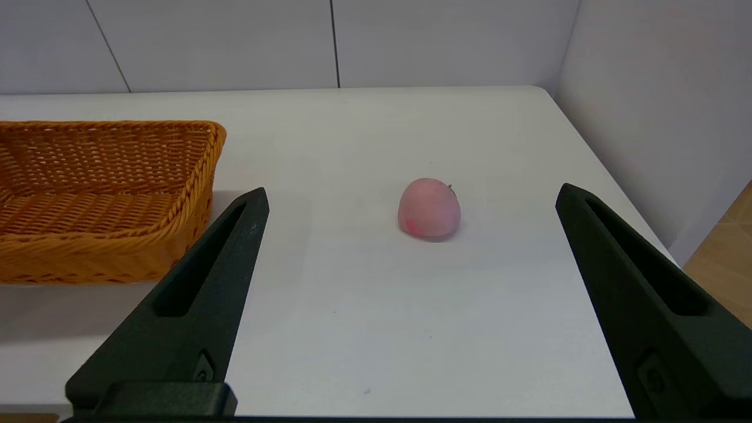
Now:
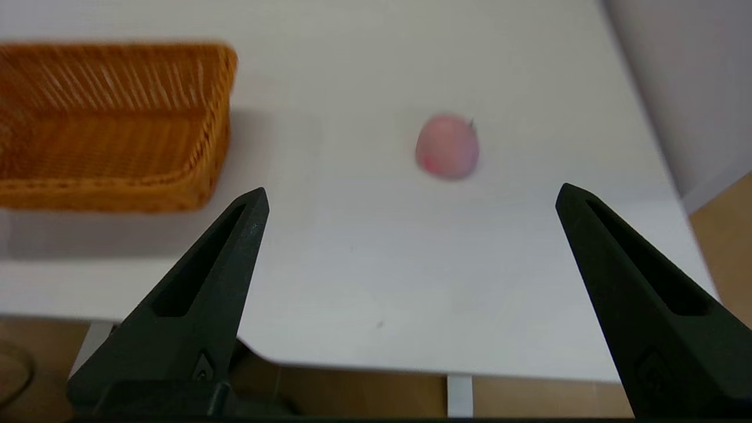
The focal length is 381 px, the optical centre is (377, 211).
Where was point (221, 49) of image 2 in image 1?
[211, 124]
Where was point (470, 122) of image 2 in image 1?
[449, 185]
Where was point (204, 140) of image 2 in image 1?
[185, 198]
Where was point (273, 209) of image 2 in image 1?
[250, 274]
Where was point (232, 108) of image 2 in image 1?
[216, 186]
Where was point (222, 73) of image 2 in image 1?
[210, 145]
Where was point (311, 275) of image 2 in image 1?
[288, 340]
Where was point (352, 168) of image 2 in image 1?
[335, 233]
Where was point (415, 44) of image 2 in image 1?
[393, 132]
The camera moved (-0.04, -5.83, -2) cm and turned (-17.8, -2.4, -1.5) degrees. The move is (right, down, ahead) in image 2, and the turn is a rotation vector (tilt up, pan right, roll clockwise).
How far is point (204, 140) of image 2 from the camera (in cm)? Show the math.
Match in image 1: (185, 198)
Lens distortion: small
Corrected for the turn = (185, 198) rotated by (17.8, 2.4, 1.5) degrees = (195, 71)
Shift in y = 71 - 140 = -69 px
Pixels from centre = 71 - 211 = -140 px
Depth = (focal length * move down - pixels from centre * move ahead) / shift = (381 * (-5.83) - (-140) * (-2)) / (-69) = (-2221.23 - 280) / (-69) = -2501.23 / (-69) = 36.2 cm
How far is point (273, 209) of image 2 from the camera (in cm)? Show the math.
Match in image 1: (250, 274)
Lens distortion: small
Corrected for the turn = (250, 274) rotated by (17.8, 2.4, 1.5) degrees = (268, 152)
Shift in y = 152 - 209 = -57 px
Pixels from centre = 152 - 211 = -59 px
Depth = (focal length * move down - pixels from centre * move ahead) / shift = (381 * (-5.83) - (-59) * (-2)) / (-57) = (-2221.23 - 118) / (-57) = -2339.23 / (-57) = 41.0 cm
